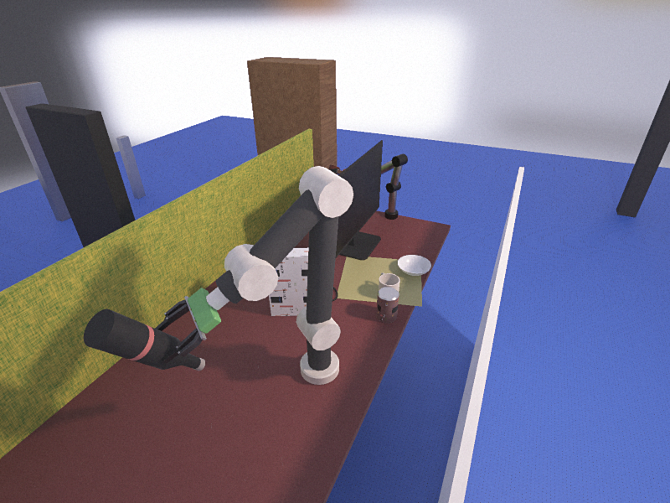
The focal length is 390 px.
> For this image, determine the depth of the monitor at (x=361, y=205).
1.75 m
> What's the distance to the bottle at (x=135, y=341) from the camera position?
0.79 m
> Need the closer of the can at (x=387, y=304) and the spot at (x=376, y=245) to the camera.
the can at (x=387, y=304)
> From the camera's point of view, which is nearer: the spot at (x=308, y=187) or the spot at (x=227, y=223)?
the spot at (x=308, y=187)
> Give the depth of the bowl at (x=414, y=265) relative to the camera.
1.68 m
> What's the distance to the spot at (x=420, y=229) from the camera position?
1.95 m
